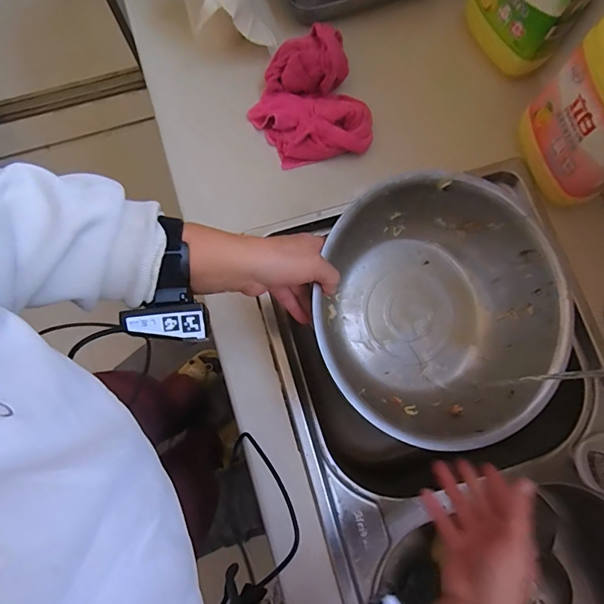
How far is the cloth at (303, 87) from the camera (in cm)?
57.3
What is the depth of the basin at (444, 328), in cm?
48.3
